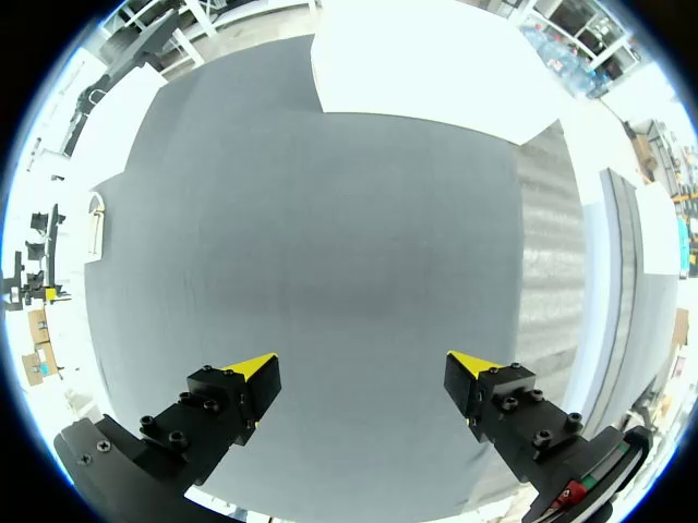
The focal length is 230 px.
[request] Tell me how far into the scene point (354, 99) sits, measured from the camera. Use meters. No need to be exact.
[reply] ~0.29 m
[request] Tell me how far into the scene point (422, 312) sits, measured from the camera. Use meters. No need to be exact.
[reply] ~0.32 m
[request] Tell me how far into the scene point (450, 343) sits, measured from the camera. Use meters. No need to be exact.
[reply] ~0.32 m
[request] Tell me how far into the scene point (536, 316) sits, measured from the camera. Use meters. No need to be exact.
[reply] ~0.32 m
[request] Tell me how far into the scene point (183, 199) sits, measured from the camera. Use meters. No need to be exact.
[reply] ~0.32 m
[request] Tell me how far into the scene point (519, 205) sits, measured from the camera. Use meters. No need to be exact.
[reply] ~0.32 m
